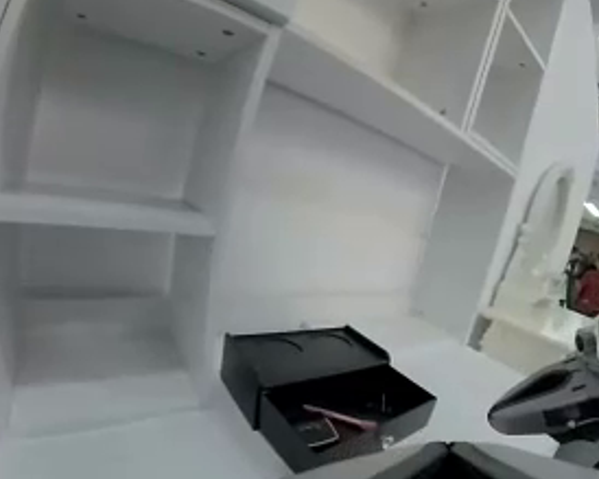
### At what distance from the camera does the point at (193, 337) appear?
48.5 centimetres.

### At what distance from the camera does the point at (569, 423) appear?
18.4 centimetres.

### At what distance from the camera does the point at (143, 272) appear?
61.0 centimetres.

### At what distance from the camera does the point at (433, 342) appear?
80.1 centimetres.

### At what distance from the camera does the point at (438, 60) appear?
64.6 centimetres.

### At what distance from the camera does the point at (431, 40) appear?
66.7 centimetres.

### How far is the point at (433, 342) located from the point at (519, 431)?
61.2 centimetres.

